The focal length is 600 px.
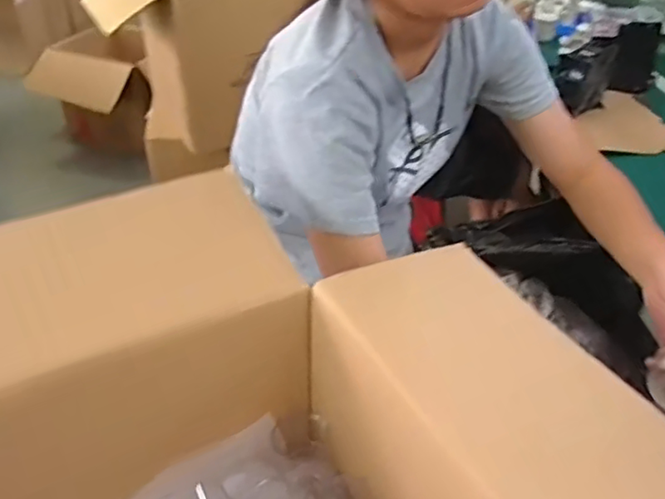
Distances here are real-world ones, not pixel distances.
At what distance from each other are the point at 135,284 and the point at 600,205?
1.995 feet

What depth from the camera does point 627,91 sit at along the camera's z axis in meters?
1.21

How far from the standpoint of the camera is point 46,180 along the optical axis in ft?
8.31

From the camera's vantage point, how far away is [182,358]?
2.574 feet

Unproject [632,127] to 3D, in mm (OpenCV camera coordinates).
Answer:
(568, -230, 1134)

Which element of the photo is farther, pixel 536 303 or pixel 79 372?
pixel 536 303

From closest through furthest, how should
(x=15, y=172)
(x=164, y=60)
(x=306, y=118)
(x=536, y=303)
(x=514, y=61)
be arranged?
1. (x=306, y=118)
2. (x=514, y=61)
3. (x=536, y=303)
4. (x=164, y=60)
5. (x=15, y=172)

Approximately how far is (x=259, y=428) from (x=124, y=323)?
260 mm

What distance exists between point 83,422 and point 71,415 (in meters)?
0.02

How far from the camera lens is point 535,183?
1.09 meters

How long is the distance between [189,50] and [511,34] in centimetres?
95.1

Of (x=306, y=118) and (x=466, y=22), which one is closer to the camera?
(x=306, y=118)

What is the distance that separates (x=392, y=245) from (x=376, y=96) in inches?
12.82

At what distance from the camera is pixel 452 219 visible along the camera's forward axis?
1.83 metres

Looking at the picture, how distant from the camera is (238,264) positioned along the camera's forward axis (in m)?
0.81

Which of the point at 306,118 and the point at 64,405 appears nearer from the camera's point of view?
the point at 306,118

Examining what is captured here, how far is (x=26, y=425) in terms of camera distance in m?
0.68

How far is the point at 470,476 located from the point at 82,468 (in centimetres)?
49.7

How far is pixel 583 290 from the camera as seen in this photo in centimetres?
90.8

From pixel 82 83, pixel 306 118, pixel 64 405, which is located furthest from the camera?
pixel 82 83

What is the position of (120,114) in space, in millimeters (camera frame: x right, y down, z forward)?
(-802, -511, 2300)

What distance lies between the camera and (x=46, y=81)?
2177 mm

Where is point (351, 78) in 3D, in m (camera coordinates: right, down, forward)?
(0.020, -0.178, 0.630)
